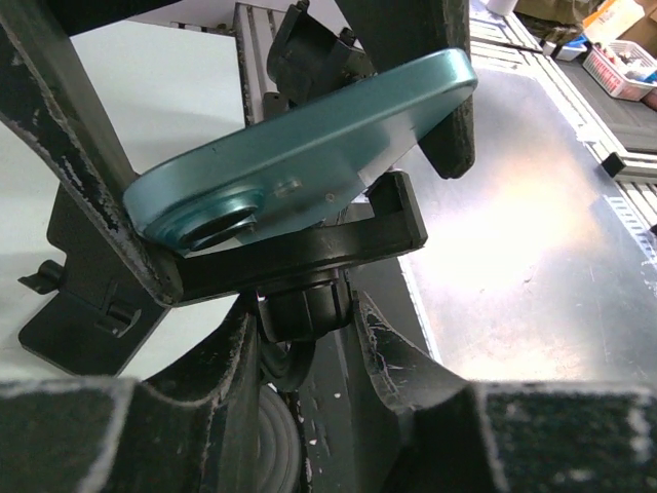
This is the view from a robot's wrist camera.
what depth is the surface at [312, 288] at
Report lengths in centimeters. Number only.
11.6
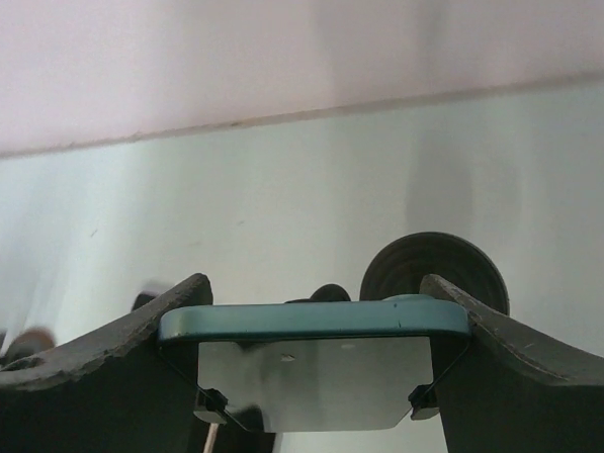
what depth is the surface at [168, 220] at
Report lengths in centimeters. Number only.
61.8
